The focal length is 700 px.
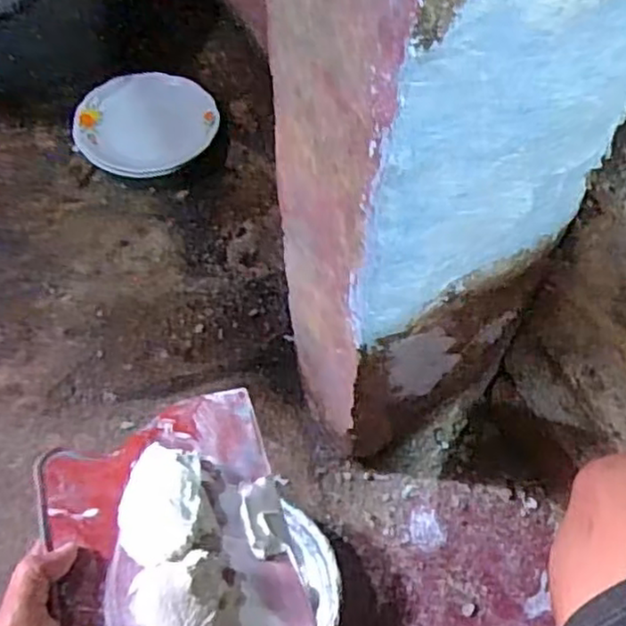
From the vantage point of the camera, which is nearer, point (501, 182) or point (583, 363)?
point (501, 182)

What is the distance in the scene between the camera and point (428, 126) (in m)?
0.337

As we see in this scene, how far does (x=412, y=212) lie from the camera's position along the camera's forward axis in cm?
39.8

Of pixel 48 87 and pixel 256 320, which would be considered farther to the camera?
pixel 48 87

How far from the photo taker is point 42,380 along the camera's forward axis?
884 millimetres

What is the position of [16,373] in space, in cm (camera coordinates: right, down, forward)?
(-36.3, 7.5, 88.6)

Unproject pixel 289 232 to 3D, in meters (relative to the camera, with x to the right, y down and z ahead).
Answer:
(-0.018, -0.063, 0.551)

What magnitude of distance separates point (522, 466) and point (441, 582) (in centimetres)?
16.0

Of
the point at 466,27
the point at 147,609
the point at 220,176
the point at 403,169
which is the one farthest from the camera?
the point at 220,176

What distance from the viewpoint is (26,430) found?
0.840m

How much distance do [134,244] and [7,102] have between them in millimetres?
338

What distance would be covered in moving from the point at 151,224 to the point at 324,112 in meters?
0.681

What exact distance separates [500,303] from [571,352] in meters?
0.079

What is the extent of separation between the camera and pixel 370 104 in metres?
0.342

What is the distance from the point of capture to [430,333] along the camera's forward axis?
578mm

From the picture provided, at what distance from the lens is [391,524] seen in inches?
30.10

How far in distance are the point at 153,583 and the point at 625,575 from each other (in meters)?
0.343

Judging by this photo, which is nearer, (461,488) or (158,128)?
(461,488)

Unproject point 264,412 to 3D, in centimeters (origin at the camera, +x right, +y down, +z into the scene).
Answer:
(-5.7, 12.0, 84.2)

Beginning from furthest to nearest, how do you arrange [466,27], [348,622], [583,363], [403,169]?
[348,622] → [583,363] → [403,169] → [466,27]

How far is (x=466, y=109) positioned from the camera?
1.107 ft

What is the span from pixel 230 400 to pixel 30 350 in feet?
1.618

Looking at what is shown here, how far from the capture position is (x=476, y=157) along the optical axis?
0.375 meters
